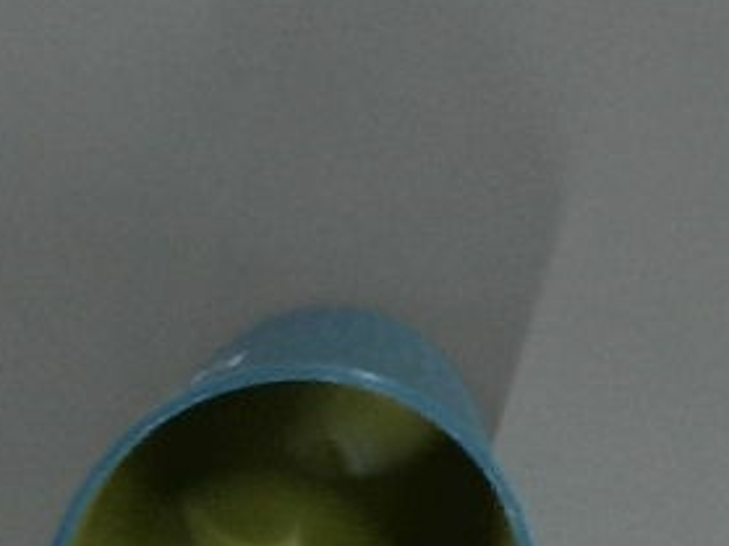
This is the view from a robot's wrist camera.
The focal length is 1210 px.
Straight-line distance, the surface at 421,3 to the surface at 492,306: 8 cm.
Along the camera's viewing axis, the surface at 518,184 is 30 cm out.
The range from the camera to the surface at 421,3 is 30 cm.
